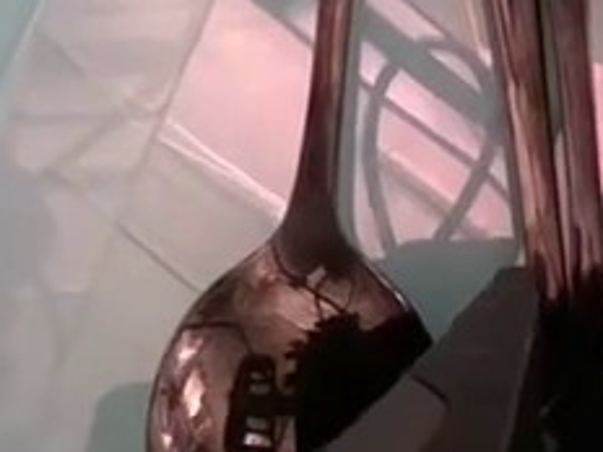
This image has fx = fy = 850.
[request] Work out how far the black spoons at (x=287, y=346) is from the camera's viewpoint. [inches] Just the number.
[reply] 4.4
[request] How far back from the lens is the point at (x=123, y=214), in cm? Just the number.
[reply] 13.7
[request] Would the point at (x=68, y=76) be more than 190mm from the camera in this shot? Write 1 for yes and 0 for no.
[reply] 0
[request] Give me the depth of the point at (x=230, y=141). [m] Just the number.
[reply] 0.136
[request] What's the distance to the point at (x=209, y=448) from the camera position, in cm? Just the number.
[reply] 11.0
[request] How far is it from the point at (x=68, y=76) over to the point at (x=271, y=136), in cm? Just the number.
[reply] 3.3
